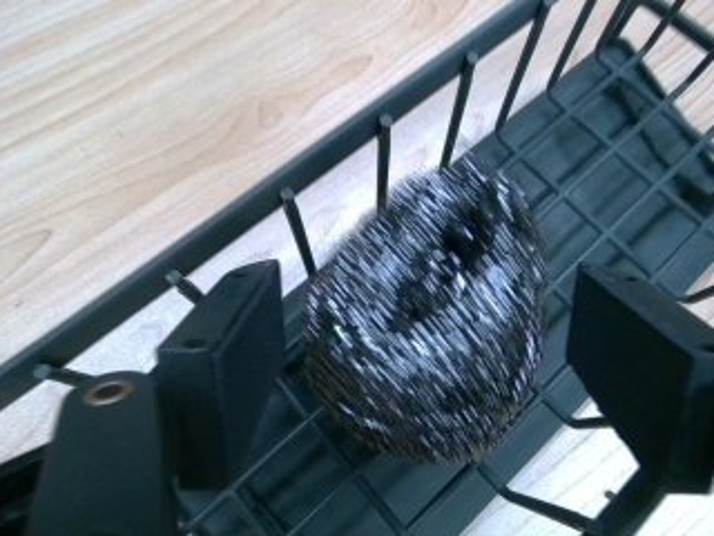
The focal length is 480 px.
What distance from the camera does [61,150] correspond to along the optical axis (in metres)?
0.218

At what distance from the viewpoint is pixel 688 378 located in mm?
62

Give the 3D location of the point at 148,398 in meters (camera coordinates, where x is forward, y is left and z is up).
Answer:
(0.063, 0.027, -0.017)

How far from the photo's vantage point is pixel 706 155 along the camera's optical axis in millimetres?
184

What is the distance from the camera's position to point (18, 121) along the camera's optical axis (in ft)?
0.733

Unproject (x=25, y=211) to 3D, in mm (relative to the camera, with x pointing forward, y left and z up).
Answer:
(209, 139, 24)

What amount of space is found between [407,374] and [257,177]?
13.6cm

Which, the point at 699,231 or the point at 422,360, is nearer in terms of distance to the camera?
the point at 422,360

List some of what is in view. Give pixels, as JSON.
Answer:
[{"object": "steel scourer", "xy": [422, 324]}]

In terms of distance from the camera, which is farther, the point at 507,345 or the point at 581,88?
the point at 581,88

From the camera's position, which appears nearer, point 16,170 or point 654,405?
point 654,405

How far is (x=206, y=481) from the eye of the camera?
7.1 centimetres

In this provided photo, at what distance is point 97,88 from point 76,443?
0.725ft

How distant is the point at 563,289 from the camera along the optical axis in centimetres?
18.1

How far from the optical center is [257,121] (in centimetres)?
22.2

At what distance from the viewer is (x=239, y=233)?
3.46 inches

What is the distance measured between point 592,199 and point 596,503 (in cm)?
11.3
